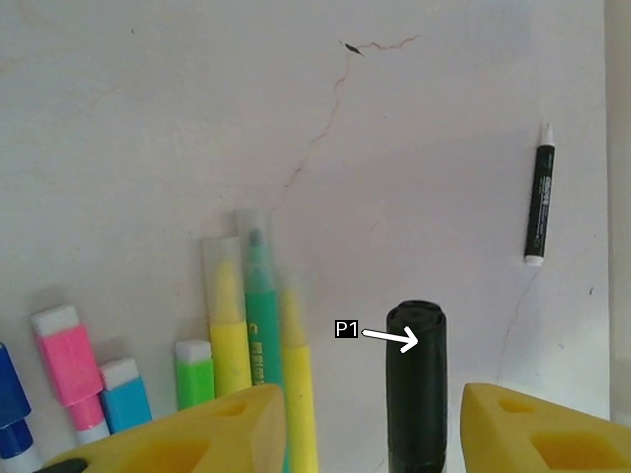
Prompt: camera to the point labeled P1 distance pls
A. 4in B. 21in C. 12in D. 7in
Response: A

